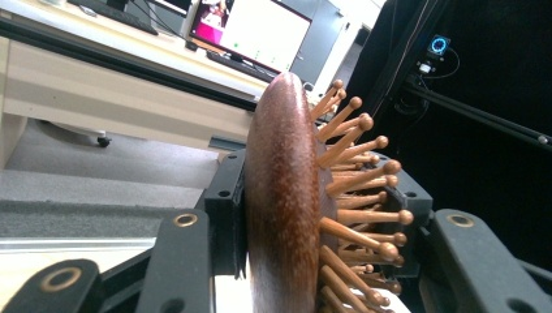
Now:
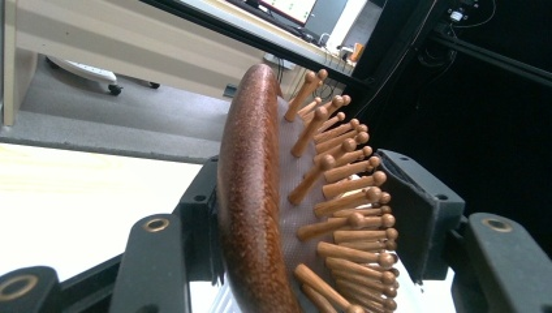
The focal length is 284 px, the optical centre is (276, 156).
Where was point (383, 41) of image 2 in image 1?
[359, 92]
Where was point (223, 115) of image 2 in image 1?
[212, 161]
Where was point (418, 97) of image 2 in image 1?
[398, 142]
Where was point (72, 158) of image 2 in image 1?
[17, 264]
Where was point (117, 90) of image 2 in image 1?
[106, 142]
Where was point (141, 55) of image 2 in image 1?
[126, 113]
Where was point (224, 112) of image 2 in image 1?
[213, 158]
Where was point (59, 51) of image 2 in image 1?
[46, 114]
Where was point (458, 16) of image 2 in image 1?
[427, 68]
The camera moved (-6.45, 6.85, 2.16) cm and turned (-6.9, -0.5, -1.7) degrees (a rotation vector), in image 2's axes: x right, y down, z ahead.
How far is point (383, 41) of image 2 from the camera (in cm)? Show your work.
Same point in image 1: (359, 92)
Lens distortion: small
Without the rotation = (359, 92) rotated by (6.9, 0.5, 1.7) degrees = (367, 57)
Disparity in x = 367 - 383 = -16 px
Pixels from centre = 367 - 276 = 91 px
Depth = (focal length * move right - pixels from centre * move ahead) / disparity = (284 * (-6.45) - 91 * 2.16) / (-16) = (-1831.8 - 196.56) / (-16) = -2028.36 / (-16) = 126.8 cm
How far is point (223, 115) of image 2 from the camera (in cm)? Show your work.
Same point in image 1: (212, 161)
Lens distortion: small
Without the rotation = (212, 161) rotated by (6.9, 0.5, 1.7) degrees = (215, 125)
Disparity in y = 125 - 115 = 10 px
Pixels from centre = 125 - 156 = -31 px
Depth = (focal length * move down - pixels from centre * move ahead) / disparity = (284 * 6.85 - (-31) * 2.16) / 10 = (1945.4 - (-66.96)) / 10 = 2012.36 / 10 = 201.2 cm
